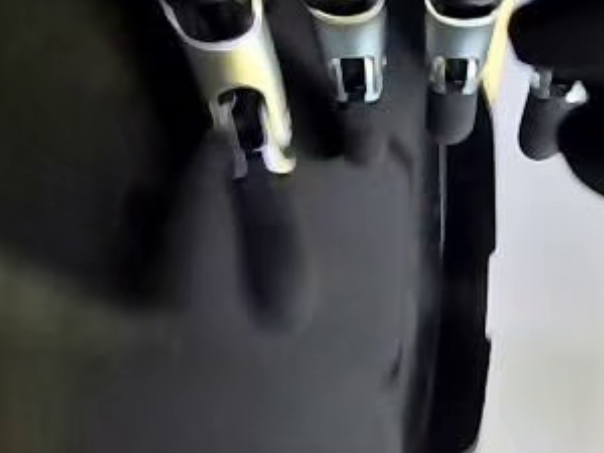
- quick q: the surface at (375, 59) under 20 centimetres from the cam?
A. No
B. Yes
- B.
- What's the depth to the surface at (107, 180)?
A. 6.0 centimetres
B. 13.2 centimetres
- B.
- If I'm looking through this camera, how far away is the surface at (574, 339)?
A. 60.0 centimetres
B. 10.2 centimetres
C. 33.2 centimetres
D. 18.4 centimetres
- A.
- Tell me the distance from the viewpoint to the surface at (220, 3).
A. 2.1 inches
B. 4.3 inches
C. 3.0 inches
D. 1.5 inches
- B.
